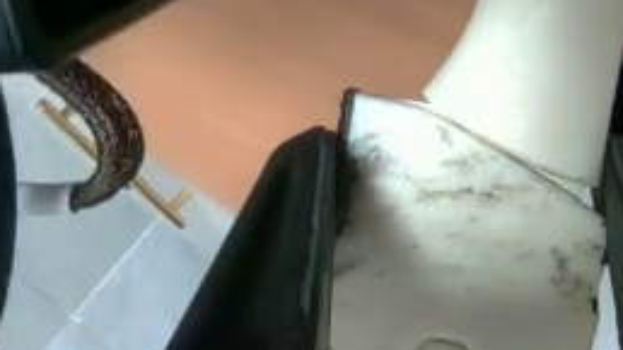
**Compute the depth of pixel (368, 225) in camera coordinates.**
~12.5 cm

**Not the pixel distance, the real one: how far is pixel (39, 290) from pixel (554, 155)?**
~139.9 cm

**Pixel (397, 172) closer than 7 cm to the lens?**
no

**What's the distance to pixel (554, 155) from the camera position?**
~11.9 cm

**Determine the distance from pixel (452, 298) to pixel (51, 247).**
~134.4 cm

